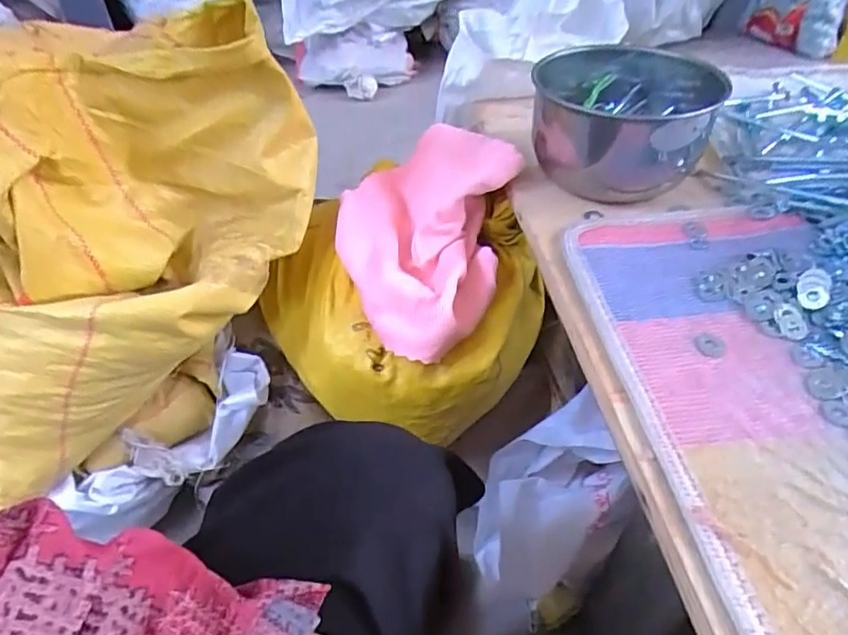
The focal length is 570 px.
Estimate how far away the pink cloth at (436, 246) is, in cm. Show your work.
Edge pixels: (444, 123), (394, 354)
Real size ≈ 23.2 cm
Size in pixels = √((444 − 394)² + (354 − 123)²) = 236 px
Distance from the camera = focal length × real size ÷ size in pixels = 570 × 23.2 ÷ 236 = 56.0 cm
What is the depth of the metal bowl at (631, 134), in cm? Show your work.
Edge pixels: (534, 96), (729, 96)
Real size ≈ 20.0 cm
Size in pixels = 729 − 534 = 195 px
Distance from the camera = focal length × real size ÷ size in pixels = 570 × 20.0 ÷ 195 = 58.5 cm
